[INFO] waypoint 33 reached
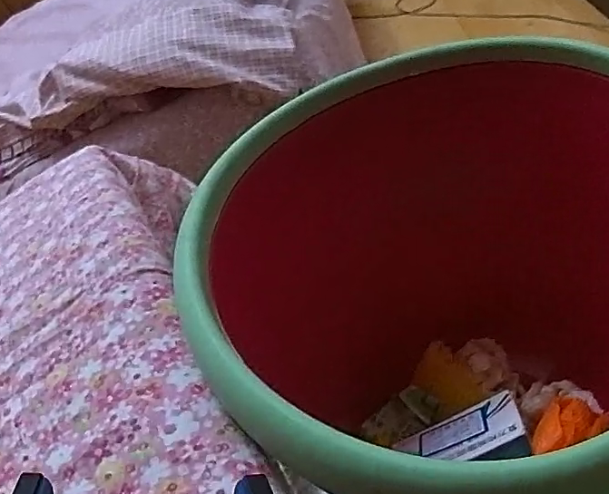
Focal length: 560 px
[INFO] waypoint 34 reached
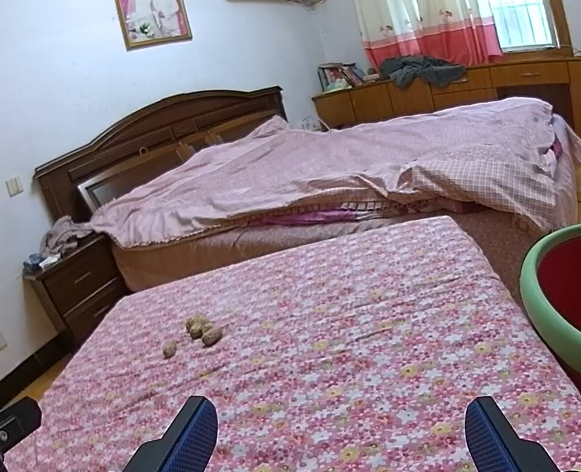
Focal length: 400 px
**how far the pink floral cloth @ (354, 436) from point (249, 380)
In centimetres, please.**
12.3

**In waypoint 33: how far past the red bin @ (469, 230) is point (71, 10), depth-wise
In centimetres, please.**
103.3

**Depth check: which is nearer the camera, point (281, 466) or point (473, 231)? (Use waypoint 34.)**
point (281, 466)

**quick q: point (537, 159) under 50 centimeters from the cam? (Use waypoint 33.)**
Yes.

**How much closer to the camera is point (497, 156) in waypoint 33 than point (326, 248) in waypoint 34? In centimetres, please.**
25.3

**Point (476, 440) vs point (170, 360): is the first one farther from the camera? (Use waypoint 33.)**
Yes.

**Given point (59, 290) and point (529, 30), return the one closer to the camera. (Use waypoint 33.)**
point (59, 290)

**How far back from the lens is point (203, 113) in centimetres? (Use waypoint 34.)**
270.2

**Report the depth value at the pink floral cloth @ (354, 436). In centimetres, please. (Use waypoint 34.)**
24.0

